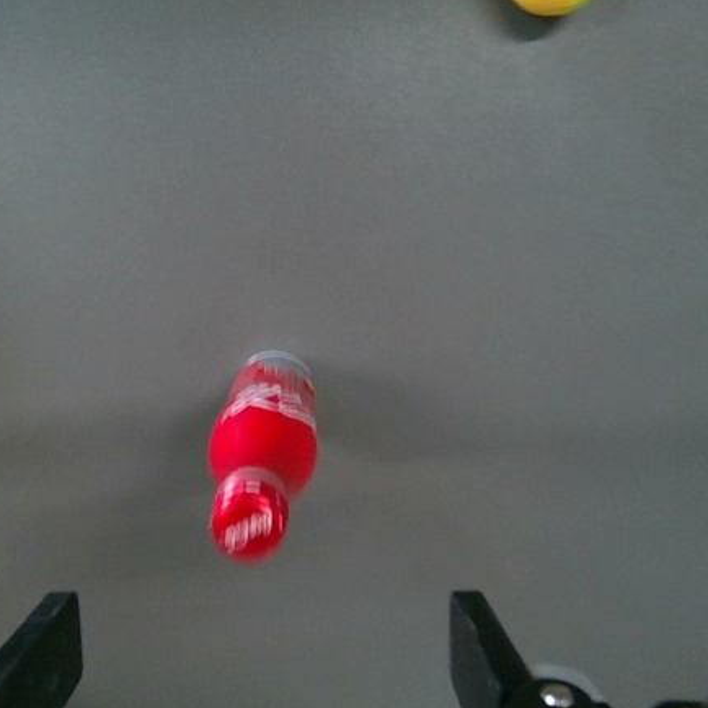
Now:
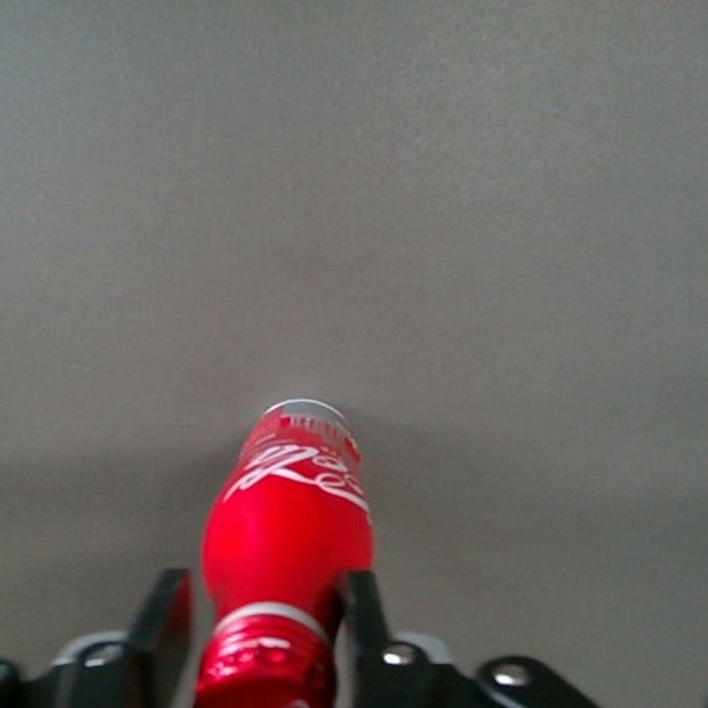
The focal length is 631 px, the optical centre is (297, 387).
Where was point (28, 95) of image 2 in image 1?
[58, 131]
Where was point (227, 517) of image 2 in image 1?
[223, 431]
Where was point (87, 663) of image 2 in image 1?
on the gripper
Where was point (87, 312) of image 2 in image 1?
[110, 293]
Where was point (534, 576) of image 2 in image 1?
[445, 476]
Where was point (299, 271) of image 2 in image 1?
[266, 259]
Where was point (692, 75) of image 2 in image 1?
[550, 107]
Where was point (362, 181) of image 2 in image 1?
[311, 191]
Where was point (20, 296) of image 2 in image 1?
[59, 282]
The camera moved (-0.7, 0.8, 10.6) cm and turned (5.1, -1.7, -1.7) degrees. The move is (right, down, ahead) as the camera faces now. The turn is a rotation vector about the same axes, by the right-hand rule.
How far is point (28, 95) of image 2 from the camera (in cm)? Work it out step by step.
Same point in image 1: (58, 131)
Lens distortion: small
Corrected for the turn = (58, 131) rotated by (-5.1, 1.7, 1.7) degrees = (93, 190)
Disparity in y = 190 − 95 = 95 px
Pixels from centre = 190 − 387 = -197 px
Depth = (focal length × move down − pixels from centre × move ahead) / disparity = (631 × 0.8 − (-197) × 10.6) / 95 = (504.8 − (-2088.2)) / 95 = 2593 / 95 = 27.3 cm
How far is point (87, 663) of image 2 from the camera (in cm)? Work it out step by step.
Same point in image 1: it moves with the camera, so can't triangulate
Depth ≈ 10.5 cm
